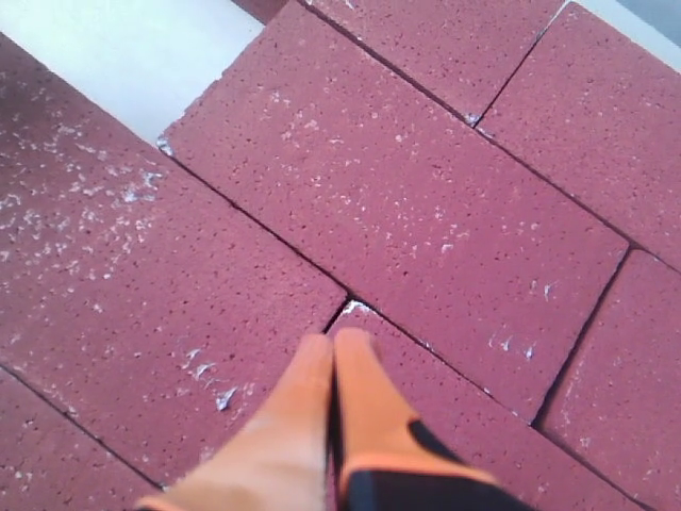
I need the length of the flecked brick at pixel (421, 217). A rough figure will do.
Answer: ~9 inches.
